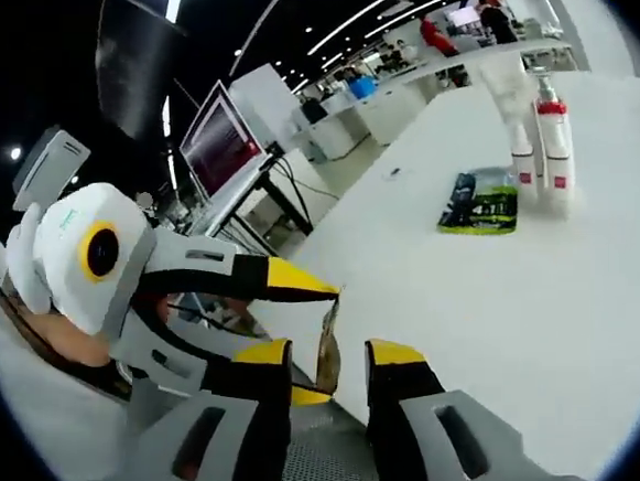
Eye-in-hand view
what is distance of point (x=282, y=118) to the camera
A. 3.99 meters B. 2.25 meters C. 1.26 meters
A

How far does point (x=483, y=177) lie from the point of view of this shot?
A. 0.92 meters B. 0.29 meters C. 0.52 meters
B

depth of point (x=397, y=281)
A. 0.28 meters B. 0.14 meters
A

